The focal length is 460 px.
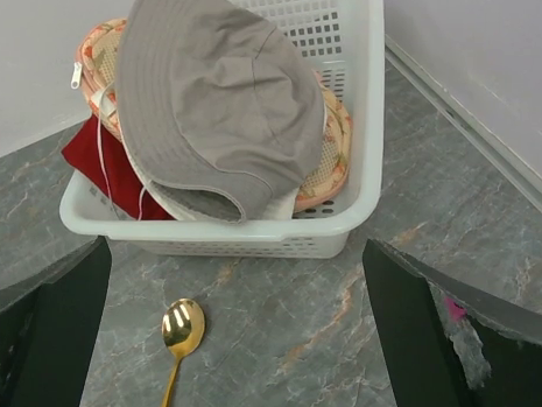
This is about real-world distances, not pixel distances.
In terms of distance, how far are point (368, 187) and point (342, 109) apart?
0.591 feet

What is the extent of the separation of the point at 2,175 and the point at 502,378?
66.7 centimetres

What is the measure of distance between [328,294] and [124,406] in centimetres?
19.2

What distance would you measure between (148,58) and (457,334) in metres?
0.393

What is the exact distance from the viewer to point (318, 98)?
0.413m

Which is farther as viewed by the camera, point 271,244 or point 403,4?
point 403,4

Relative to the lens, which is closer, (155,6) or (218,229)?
(218,229)

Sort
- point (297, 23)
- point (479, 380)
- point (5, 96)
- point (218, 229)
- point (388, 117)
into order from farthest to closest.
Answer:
point (5, 96)
point (297, 23)
point (388, 117)
point (218, 229)
point (479, 380)

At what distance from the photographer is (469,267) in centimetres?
37.6

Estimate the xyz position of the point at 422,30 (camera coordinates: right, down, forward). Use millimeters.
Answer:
(177, -203, 537)

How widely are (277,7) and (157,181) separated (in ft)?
0.971

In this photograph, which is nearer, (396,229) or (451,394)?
(451,394)

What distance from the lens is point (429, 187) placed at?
431 mm

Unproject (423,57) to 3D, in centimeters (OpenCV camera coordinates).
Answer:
(18.5, -17.7, 55.8)

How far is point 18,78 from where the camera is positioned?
1.883ft

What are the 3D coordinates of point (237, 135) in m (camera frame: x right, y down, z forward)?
(-0.030, -0.060, 0.399)

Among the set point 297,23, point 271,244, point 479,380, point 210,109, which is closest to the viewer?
point 479,380

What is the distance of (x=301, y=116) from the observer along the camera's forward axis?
1.350 feet

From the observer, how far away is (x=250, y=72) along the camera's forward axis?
423 mm

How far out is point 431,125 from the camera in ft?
1.556

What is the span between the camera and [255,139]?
39.6 centimetres

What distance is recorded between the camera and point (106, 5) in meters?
0.547

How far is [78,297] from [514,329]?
101 mm
